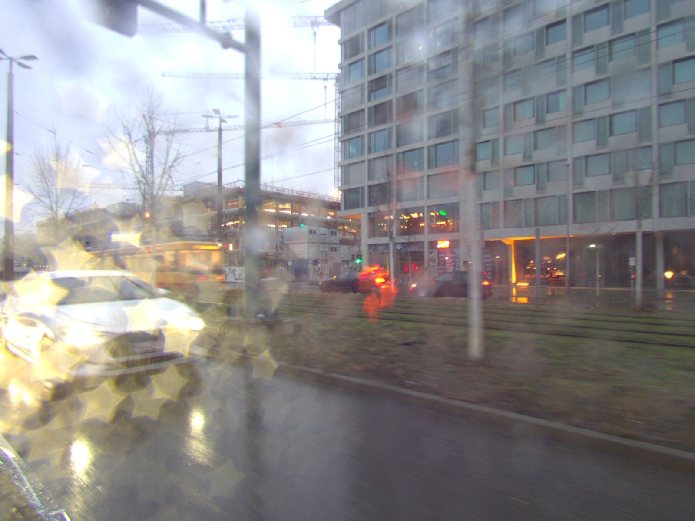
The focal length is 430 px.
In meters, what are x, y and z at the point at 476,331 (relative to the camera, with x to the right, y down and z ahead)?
(2.63, 1.39, 8.68)

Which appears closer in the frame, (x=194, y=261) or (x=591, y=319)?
(x=591, y=319)

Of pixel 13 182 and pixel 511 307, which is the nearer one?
pixel 511 307

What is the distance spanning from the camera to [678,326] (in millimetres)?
9041

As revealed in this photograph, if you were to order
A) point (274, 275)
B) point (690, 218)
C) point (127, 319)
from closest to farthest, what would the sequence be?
1. point (127, 319)
2. point (690, 218)
3. point (274, 275)

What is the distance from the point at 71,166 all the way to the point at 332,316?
50.5 ft

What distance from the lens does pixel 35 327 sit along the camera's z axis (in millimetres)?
5897

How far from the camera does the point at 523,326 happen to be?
9.07m

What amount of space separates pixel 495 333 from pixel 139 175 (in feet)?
33.5

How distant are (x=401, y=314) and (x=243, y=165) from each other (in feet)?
19.1

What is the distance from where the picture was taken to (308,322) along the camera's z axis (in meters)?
10.9

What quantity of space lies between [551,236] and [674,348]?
31.4m

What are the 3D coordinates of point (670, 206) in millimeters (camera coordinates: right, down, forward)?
(22981, -3735, 29870)

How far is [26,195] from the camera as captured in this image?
63.6ft

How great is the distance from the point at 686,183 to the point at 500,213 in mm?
13411

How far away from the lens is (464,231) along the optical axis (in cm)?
4282

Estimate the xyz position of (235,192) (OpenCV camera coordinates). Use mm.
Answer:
(-20234, -11966, 79469)

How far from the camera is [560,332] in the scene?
26.8 ft

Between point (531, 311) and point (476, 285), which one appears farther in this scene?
point (476, 285)

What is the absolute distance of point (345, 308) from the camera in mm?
14297

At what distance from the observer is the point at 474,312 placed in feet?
41.0

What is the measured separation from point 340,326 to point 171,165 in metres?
7.19

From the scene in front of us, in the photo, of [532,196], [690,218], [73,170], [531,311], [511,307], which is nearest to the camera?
[531,311]
